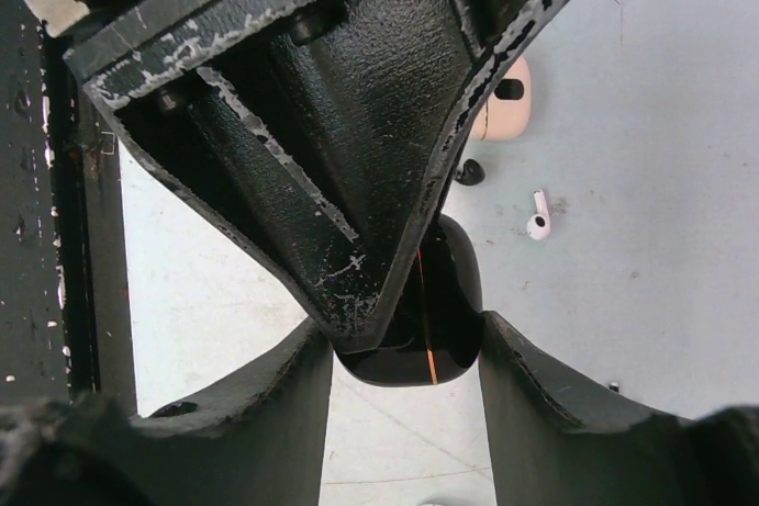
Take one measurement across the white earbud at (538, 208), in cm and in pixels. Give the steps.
Physical size ≈ 3.2 cm
Endpoints: (538, 190), (538, 239)
Apparent size = 239 − 190 = 49 px
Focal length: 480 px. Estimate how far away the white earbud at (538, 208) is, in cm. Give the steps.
Depth = focal length × physical size / apparent size = 480 × 3.2 / 49 = 31.3 cm
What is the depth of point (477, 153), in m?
0.297
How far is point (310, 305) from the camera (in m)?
0.115
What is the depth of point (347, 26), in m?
0.077
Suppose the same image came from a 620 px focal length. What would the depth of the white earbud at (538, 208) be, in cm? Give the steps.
Depth = focal length × physical size / apparent size = 620 × 3.2 / 49 = 40.5 cm
